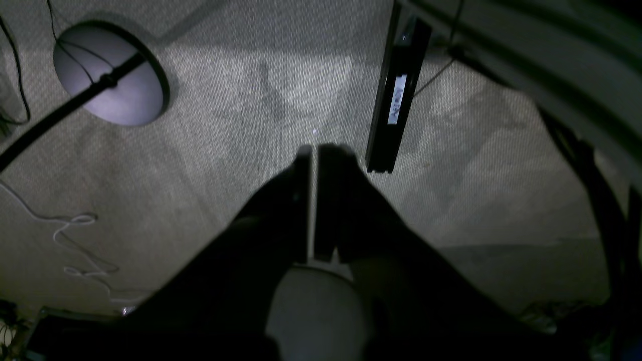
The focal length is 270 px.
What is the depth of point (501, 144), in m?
0.670
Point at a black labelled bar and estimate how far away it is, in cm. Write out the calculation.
Location: (398, 100)
Opposite edges: (378, 87), (413, 94)
Apparent size = sqrt((413 - 378)^2 + (94 - 87)^2) = 36 px
Physical size: about 7.7 cm
Distance = focal length * physical size / apparent size = 270 * 7.7 / 36 = 57.8 cm
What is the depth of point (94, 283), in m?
1.212
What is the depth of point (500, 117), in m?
0.625
